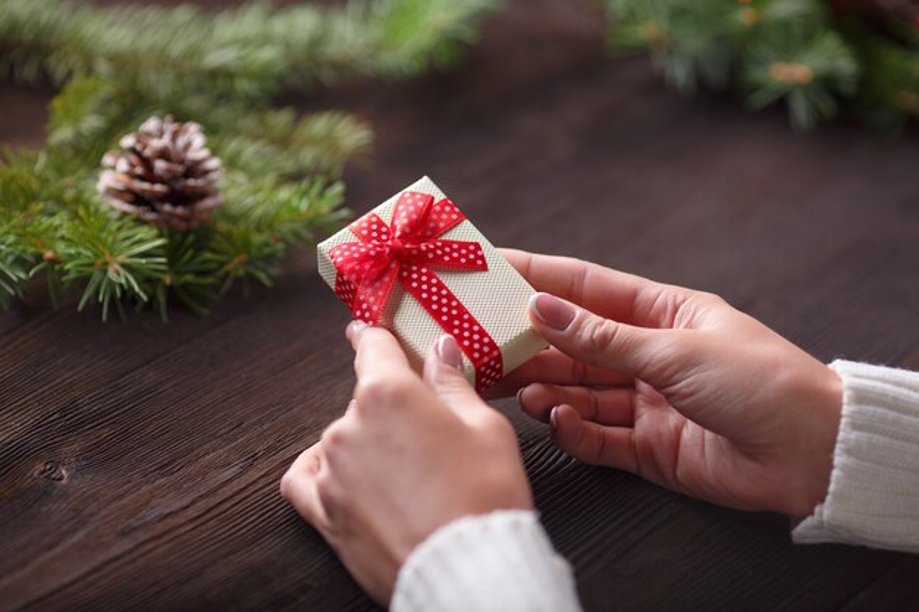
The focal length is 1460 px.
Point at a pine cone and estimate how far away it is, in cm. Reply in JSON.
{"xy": [163, 175], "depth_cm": 57.4}
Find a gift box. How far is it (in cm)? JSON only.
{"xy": [433, 282], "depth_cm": 52.0}
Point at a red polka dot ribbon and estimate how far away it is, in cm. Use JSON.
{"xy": [416, 273], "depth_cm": 52.1}
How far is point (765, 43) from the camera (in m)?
0.728
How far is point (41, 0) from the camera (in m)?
0.680
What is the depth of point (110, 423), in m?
0.553
